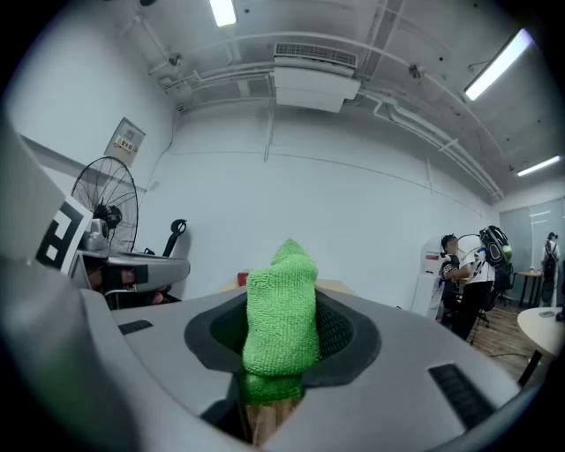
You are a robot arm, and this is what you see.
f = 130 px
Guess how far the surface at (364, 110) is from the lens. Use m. I'd say 1.748 m.
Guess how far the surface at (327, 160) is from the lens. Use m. I'd say 1.648 m.
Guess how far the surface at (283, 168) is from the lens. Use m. I'd say 1.647 m.
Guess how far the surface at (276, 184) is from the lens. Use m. I'd say 1.614 m.
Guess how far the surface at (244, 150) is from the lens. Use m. I'd say 1.713 m.
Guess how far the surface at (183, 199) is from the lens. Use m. I'd say 1.656 m.
